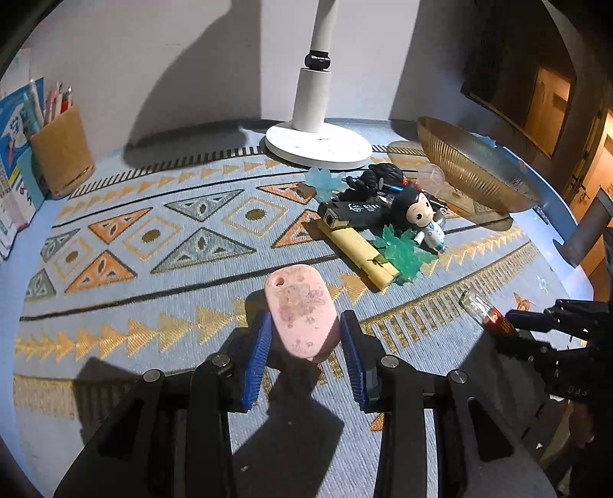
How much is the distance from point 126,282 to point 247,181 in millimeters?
About 161 mm.
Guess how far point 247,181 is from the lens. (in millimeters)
About 244 mm.
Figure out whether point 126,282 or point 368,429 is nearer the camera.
Point 368,429.
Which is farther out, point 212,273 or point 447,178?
Point 447,178.
